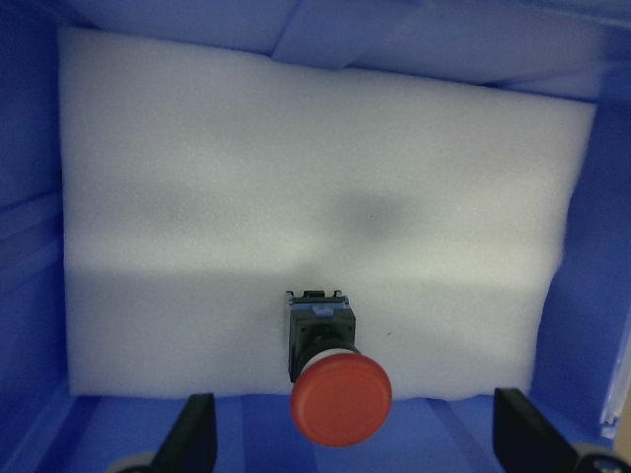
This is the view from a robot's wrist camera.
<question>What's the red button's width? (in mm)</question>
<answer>37</answer>
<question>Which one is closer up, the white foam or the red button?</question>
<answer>red button</answer>
